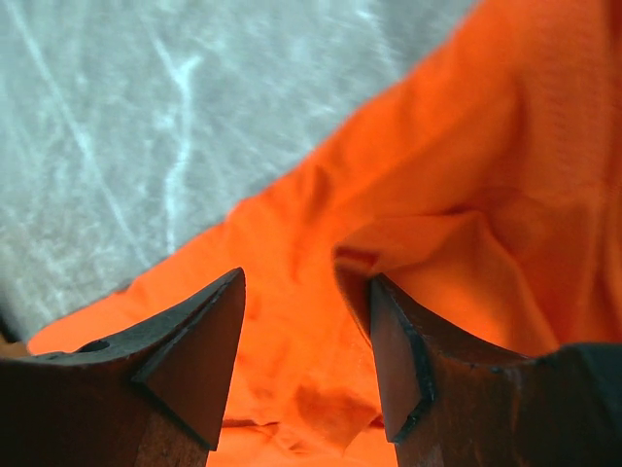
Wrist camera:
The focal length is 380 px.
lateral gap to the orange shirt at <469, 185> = Right by 5 cm
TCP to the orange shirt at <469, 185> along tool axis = 1 cm
